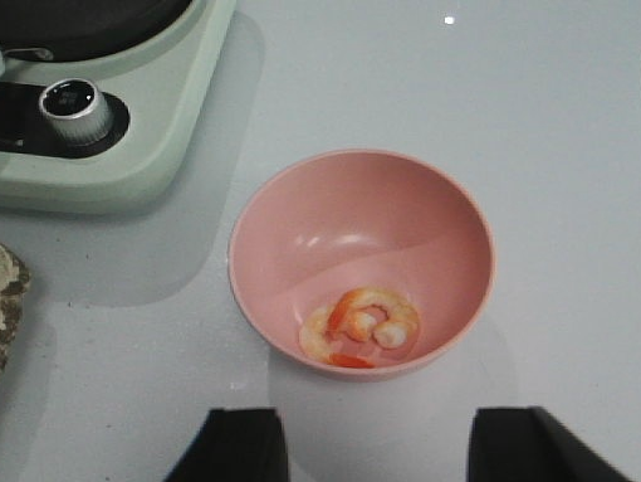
Along whichever side is longest, how long is the shrimp at (390,332)? I need it in inches. Use a full sentence.

Based on the photo, the length of the shrimp at (390,332) is estimated at 1.8 inches.

What's the z-distance of the pink bowl from the camera? I need it in inches. Use a full sentence.

From the lens, the pink bowl is about 14.2 inches away.

